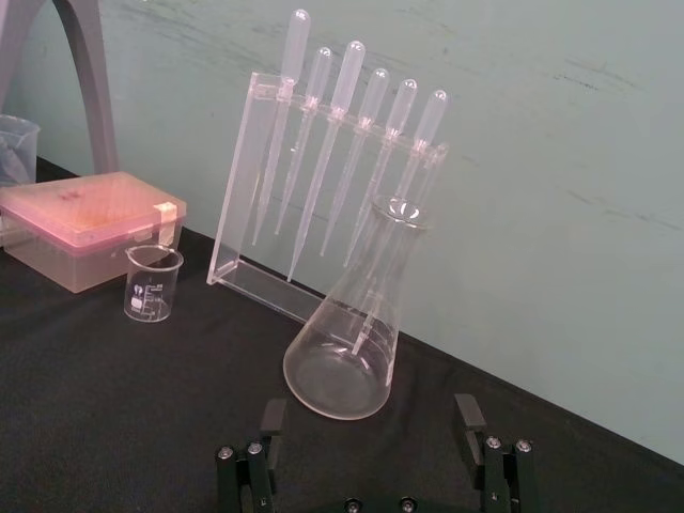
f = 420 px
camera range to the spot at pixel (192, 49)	0.68 m
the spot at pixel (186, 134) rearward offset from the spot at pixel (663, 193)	0.21 m
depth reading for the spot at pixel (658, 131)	0.50 m
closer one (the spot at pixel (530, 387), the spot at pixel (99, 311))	the spot at pixel (99, 311)
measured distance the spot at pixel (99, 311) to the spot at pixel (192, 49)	0.53 m
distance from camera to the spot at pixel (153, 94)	0.73 m
